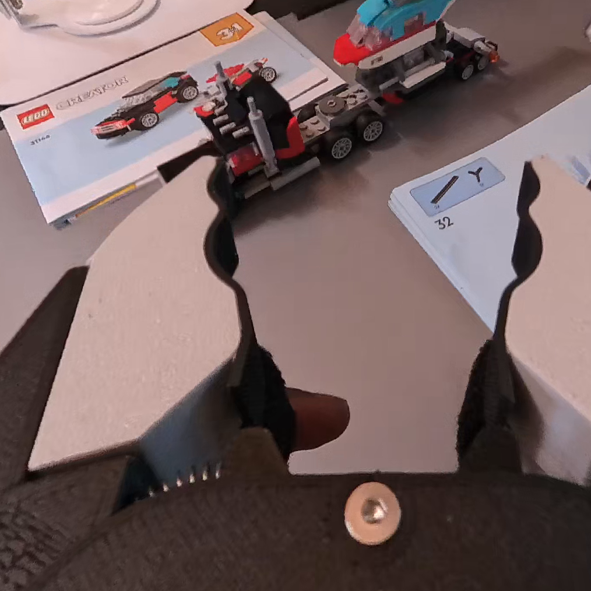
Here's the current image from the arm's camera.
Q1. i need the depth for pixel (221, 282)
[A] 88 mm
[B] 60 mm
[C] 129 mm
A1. A

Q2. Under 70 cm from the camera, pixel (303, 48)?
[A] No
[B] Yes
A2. B

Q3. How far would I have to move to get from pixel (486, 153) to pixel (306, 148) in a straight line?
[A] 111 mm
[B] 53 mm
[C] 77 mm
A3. A

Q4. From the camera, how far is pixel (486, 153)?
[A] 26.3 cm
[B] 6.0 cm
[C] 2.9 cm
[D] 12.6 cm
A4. A

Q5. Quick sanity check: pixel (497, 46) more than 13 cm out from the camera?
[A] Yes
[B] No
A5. A

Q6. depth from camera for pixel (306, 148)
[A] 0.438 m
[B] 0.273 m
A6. B

